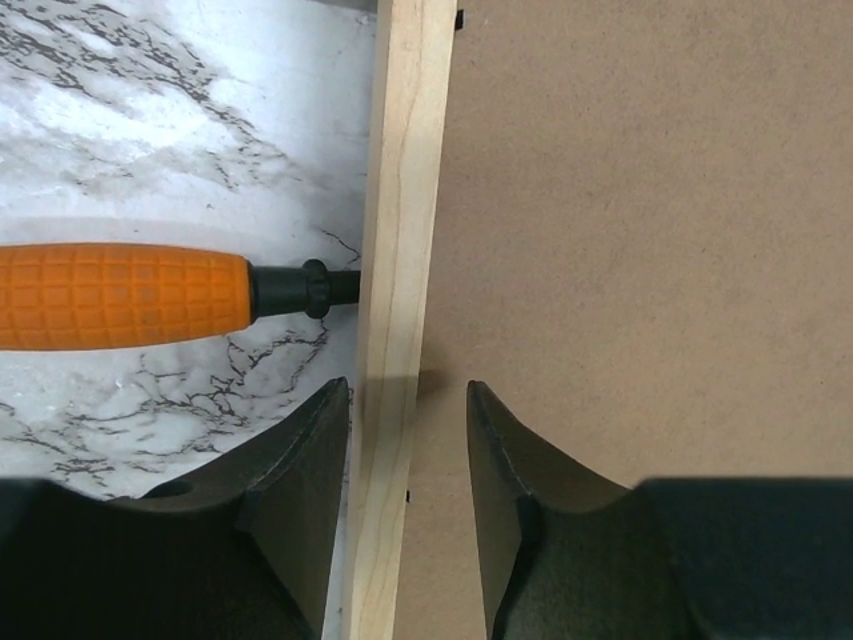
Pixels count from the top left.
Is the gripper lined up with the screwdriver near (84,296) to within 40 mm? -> no
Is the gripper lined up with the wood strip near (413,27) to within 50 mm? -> no
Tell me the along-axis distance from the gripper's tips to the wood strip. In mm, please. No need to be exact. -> approximately 48 mm
